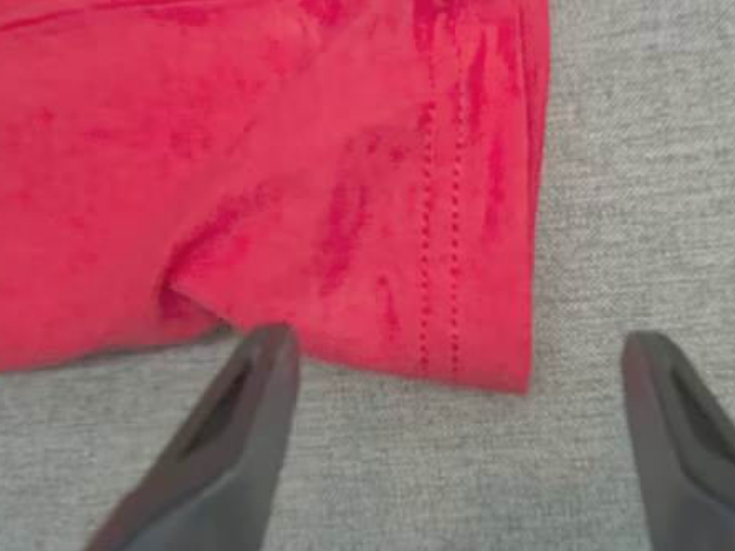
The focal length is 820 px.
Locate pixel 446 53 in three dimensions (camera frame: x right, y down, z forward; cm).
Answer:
(1.4, -3.8, 14.0)

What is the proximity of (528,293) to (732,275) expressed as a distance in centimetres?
3.8

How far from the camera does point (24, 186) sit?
0.166 metres

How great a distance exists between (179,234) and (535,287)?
6.4 centimetres

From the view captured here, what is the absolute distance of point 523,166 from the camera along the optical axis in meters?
0.136

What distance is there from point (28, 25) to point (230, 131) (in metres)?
0.049

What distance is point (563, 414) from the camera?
145 millimetres

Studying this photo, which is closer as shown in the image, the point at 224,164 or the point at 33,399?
the point at 224,164

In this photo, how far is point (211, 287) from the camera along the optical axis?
140 mm

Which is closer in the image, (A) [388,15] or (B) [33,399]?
(A) [388,15]

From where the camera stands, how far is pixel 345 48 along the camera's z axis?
14.4 centimetres

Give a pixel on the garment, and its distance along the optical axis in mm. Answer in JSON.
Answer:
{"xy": [32, 113], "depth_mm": 165}

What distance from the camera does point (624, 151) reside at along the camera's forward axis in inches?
5.74

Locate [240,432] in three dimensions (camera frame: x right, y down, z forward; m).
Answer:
(-0.013, 0.016, 0.085)

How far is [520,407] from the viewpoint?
0.147m

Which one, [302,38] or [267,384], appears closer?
[267,384]

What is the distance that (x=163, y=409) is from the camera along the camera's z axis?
162 millimetres

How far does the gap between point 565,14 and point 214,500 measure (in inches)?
4.51
